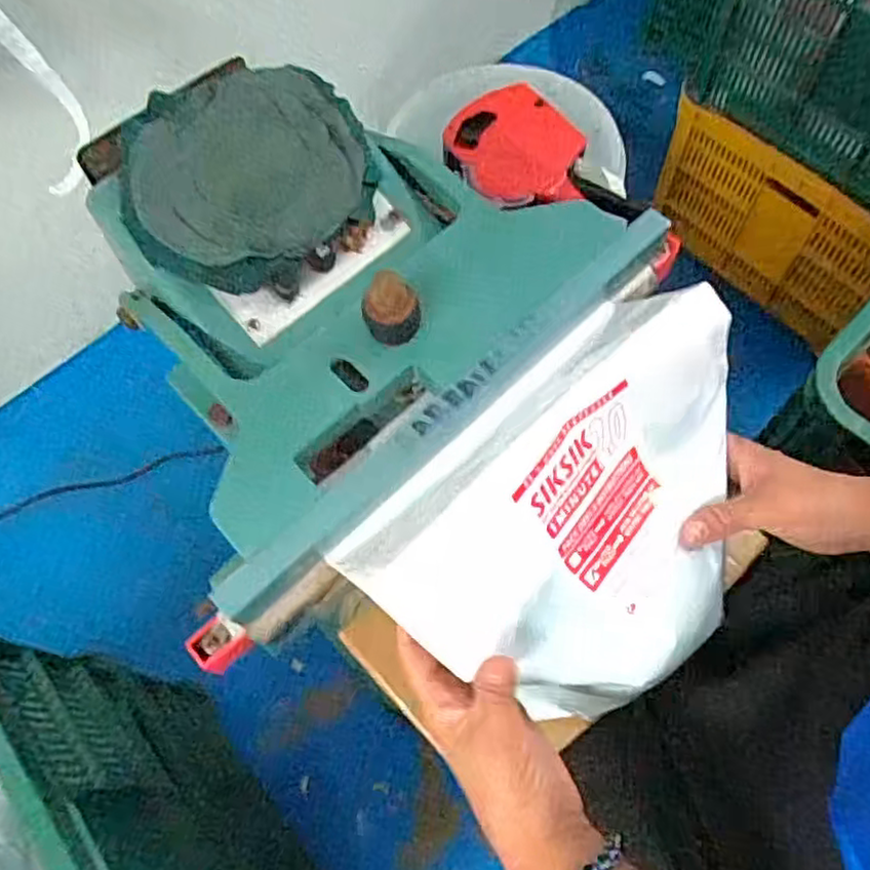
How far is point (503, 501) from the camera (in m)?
0.347
